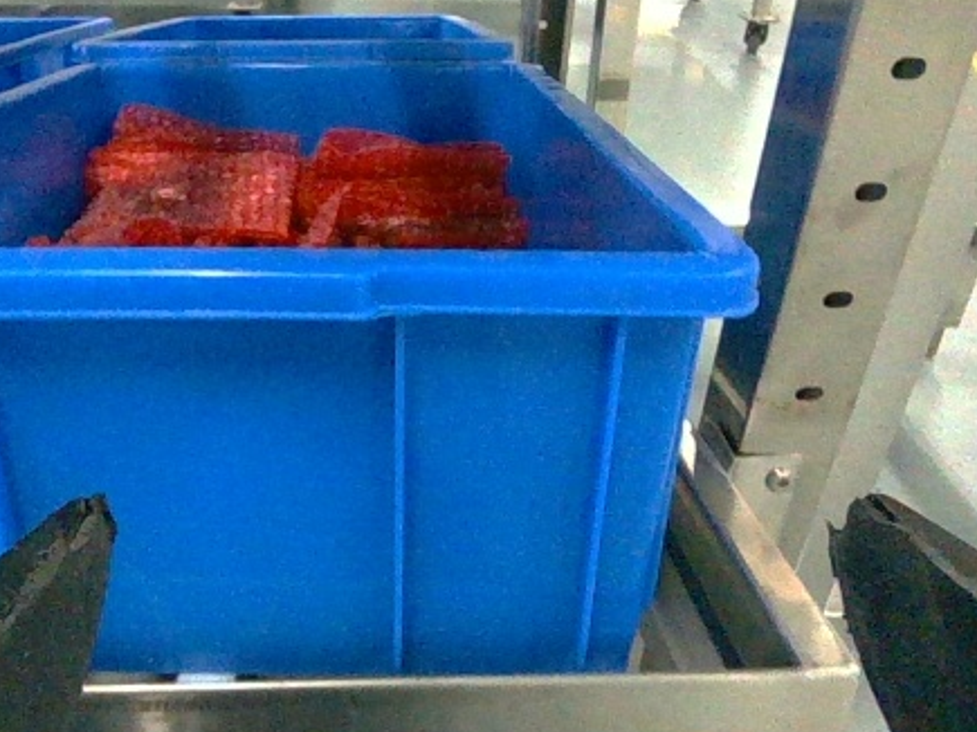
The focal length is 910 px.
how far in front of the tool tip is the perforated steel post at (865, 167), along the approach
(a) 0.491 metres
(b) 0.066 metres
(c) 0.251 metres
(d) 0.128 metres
c
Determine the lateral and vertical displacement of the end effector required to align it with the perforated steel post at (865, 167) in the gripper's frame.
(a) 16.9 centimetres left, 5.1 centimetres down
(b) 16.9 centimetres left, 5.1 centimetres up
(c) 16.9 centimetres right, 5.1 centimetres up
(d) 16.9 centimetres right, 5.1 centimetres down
d
